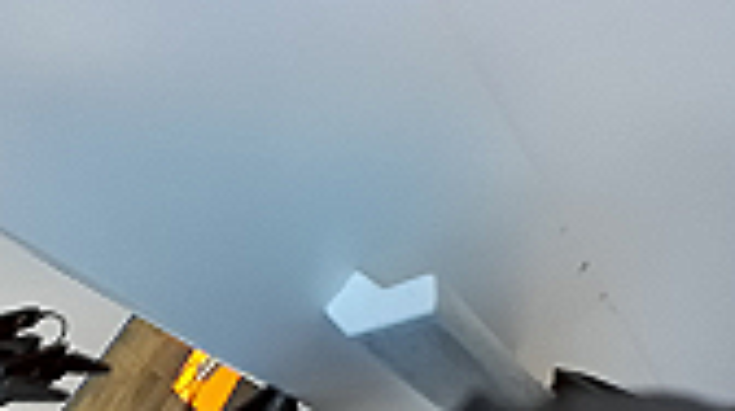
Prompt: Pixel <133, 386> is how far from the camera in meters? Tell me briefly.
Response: That's 2.39 m.

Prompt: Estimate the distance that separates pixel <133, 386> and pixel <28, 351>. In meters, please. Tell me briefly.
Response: They're about 2.30 m apart.

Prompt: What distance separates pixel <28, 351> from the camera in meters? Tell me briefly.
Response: The camera is 0.52 m from pixel <28, 351>.

